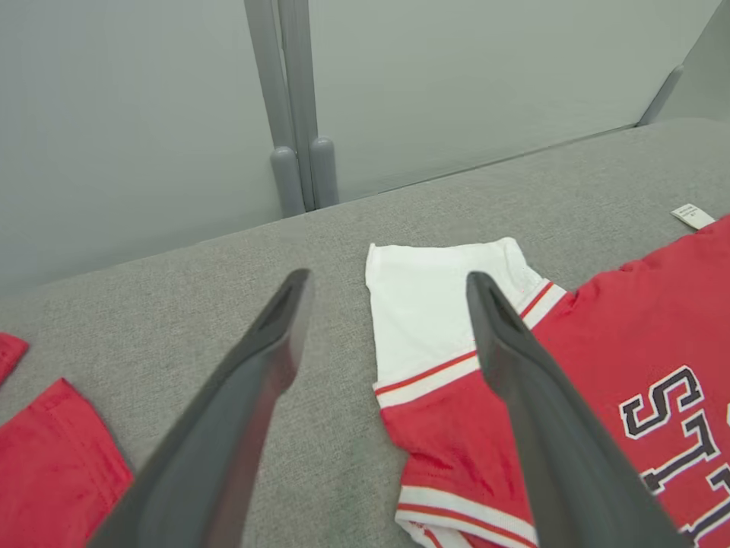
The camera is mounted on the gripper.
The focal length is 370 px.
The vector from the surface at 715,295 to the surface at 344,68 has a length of 51.3 centimeters.
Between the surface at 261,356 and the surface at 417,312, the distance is 19.9 centimeters.
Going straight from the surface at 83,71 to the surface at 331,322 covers 42.1 centimeters.
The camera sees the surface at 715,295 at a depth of 28.7 centimeters.
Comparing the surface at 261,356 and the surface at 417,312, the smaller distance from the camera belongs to the surface at 261,356.
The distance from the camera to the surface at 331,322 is 26.9 centimeters.
